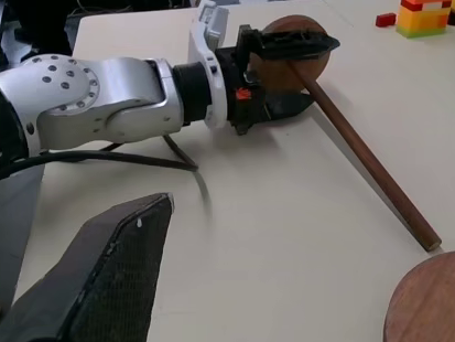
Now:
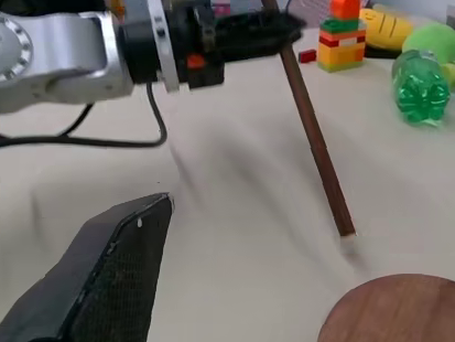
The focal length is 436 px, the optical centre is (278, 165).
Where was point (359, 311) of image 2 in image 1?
[434, 282]
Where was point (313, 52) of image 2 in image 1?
[392, 16]
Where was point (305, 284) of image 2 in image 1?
[377, 249]
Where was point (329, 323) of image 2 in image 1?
[402, 290]
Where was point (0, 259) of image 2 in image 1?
[83, 196]
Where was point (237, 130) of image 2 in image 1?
hidden
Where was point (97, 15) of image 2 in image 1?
moved
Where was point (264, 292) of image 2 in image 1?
[335, 253]
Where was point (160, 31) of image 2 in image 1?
moved
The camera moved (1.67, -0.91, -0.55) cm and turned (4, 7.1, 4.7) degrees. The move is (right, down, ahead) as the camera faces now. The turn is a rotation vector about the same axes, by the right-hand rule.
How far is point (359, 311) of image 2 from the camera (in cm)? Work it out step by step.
In image 1: (434, 282)
Lens distortion: small
Corrected for the turn = (434, 282) rotated by (-4, -7.1, -4.7) degrees = (388, 299)
Disparity in x = 388 - 359 = 29 px
Pixels from centre = 388 - 278 = 110 px
Depth = (focal length * move right - pixels from centre * move ahead) / disparity = (436 * 1.67 - 110 * (-0.55)) / 29 = (728.12 - (-60.5)) / 29 = 788.62 / 29 = 27.2 cm
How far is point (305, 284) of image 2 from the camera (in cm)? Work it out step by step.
In image 1: (377, 249)
Lens distortion: small
Corrected for the turn = (377, 249) rotated by (-4, -7.1, -4.7) degrees = (330, 273)
Disparity in x = 330 - 305 = 25 px
Pixels from centre = 330 - 278 = 52 px
Depth = (focal length * move right - pixels from centre * move ahead) / disparity = (436 * 1.67 - 52 * (-0.55)) / 25 = (728.12 - (-28.6)) / 25 = 756.72 / 25 = 30.3 cm
